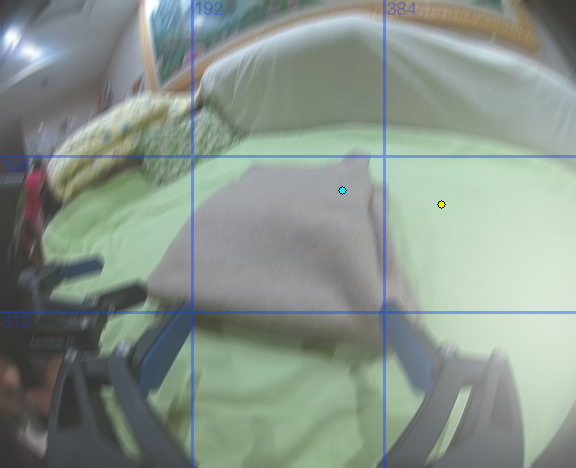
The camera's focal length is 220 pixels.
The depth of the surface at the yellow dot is 25.0 centimeters.
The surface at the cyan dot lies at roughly 21.4 centimeters from the camera.
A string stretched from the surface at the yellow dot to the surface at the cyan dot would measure 16.5 centimeters.
